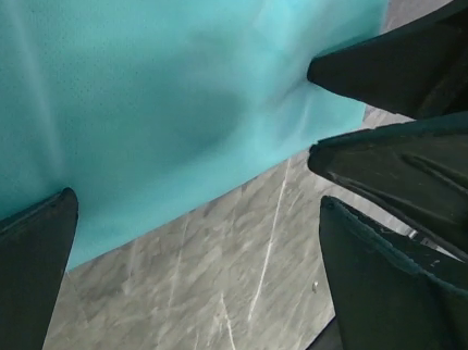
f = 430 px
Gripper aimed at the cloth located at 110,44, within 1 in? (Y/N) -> N
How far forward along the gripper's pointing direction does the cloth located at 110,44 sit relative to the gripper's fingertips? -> 3.7 cm
